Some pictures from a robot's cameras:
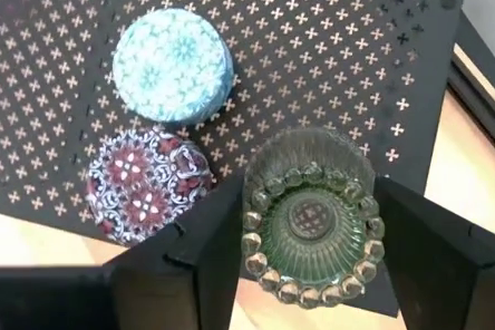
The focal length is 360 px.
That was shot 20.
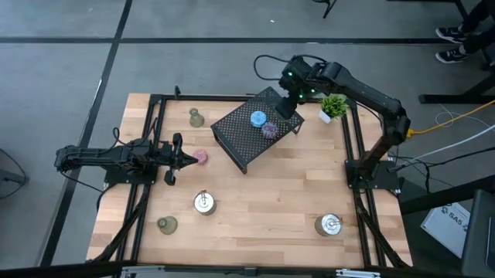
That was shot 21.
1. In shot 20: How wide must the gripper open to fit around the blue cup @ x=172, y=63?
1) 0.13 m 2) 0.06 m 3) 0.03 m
2)
